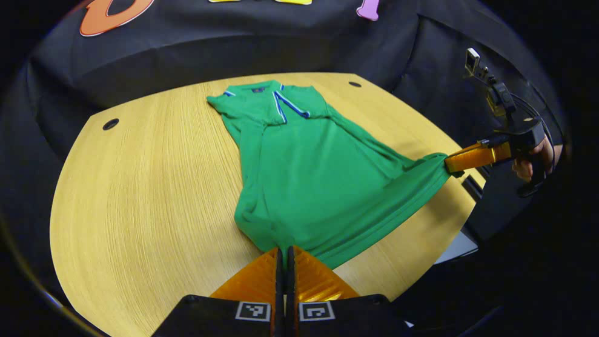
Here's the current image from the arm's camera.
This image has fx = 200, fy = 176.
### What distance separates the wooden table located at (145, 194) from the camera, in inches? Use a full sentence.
The camera sees the wooden table located at (145, 194) at a depth of 8.7 inches.

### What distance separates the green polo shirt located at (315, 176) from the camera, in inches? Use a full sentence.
The camera sees the green polo shirt located at (315, 176) at a depth of 11.5 inches.

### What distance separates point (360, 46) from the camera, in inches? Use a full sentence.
The camera sees point (360, 46) at a depth of 26.2 inches.

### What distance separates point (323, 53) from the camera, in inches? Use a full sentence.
The camera sees point (323, 53) at a depth of 25.0 inches.

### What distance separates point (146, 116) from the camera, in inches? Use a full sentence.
The camera sees point (146, 116) at a depth of 14.4 inches.

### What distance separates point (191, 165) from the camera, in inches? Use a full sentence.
The camera sees point (191, 165) at a depth of 10.9 inches.

